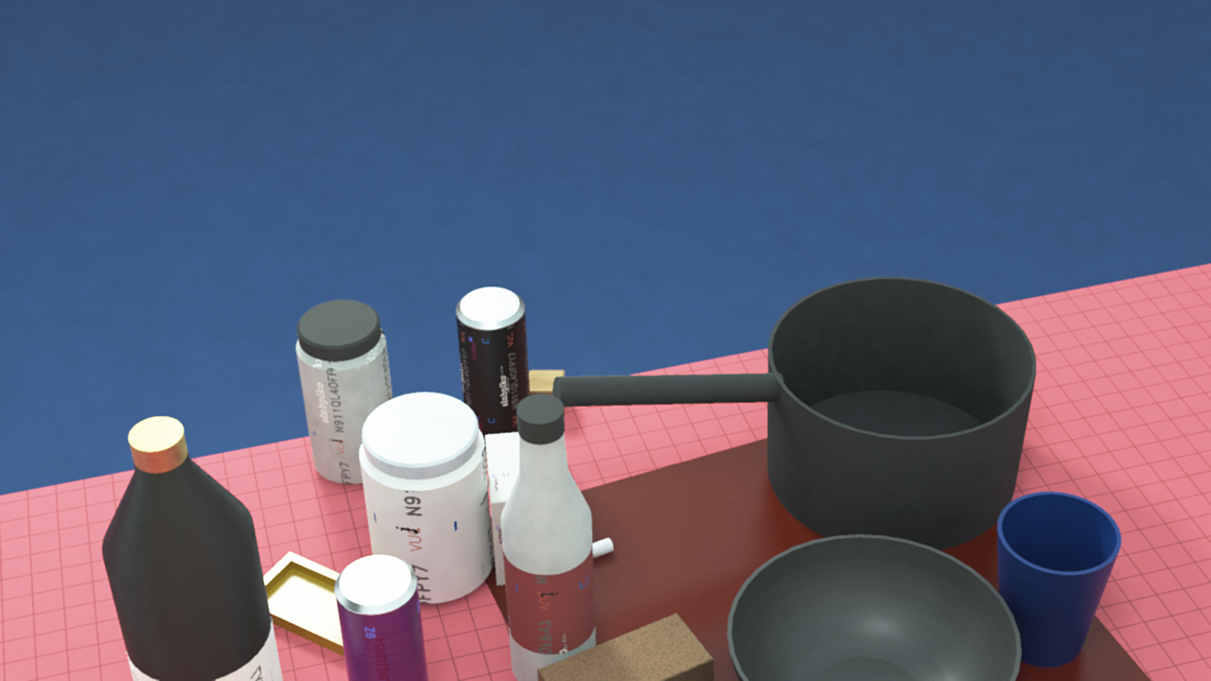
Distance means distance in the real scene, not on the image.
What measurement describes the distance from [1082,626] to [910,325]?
12.45 inches

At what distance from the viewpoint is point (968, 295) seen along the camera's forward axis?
4.785 ft

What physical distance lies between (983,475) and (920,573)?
0.10 metres

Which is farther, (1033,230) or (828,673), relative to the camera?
(1033,230)

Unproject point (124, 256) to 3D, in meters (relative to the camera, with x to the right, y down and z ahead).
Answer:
(-0.815, -0.142, 3.157)

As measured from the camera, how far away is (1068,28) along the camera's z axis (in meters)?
3.73

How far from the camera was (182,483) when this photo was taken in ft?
3.43

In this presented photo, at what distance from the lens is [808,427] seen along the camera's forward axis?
4.456 feet

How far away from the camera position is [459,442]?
129.6cm

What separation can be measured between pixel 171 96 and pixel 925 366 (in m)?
2.40

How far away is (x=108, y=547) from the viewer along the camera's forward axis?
42.07 inches

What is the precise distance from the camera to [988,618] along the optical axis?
50.08 inches

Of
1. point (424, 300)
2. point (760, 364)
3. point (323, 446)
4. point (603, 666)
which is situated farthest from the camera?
point (424, 300)

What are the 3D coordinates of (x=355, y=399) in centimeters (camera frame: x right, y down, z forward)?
(-19.0, 4.5, 141.2)

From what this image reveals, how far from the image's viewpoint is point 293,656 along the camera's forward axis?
1.32 metres

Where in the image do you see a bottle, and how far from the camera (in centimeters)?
[546, 547], 120.5 centimeters

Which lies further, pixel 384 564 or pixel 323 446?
pixel 323 446

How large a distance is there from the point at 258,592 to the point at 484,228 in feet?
6.98
